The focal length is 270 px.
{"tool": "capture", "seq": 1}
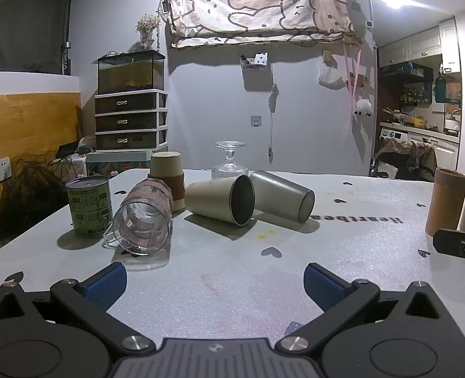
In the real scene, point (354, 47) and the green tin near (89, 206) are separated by 139.4 centimetres, point to point.
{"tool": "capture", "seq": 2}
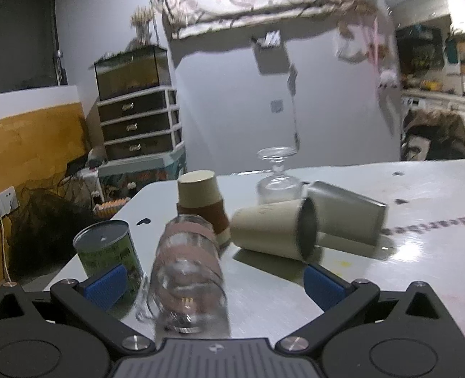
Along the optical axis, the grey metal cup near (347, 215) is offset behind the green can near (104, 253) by 6.9 centimetres.
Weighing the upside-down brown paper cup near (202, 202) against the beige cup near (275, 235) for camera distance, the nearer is the beige cup.
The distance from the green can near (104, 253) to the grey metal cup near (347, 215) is 30.0 centimetres.
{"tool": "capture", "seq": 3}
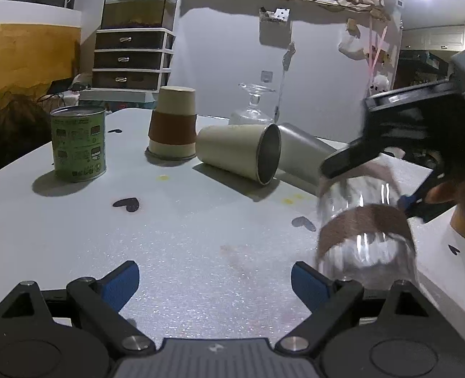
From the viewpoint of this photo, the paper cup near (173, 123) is 37.3 centimetres away.
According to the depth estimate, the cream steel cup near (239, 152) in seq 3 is 32.8 centimetres from the camera.
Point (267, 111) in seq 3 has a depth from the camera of 126.0 centimetres.
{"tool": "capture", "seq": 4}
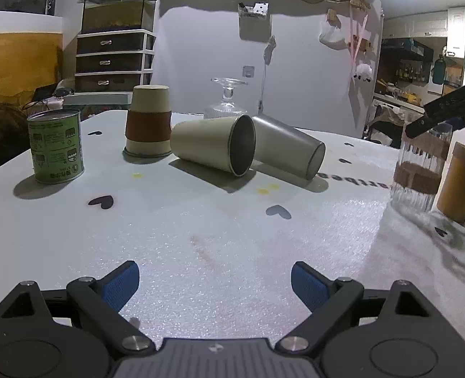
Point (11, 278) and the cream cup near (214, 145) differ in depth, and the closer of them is point (11, 278).
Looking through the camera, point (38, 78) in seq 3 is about 88.0 centimetres away.
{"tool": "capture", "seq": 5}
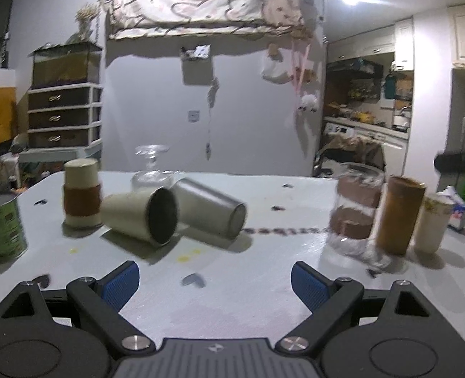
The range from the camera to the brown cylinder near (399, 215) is 36.6 centimetres.
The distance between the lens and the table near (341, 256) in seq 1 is 34.0 centimetres.
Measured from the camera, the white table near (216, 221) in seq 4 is 25.8 centimetres away.
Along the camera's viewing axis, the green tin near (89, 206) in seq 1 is 35.8 centimetres out.
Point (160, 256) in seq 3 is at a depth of 20.3 centimetres.
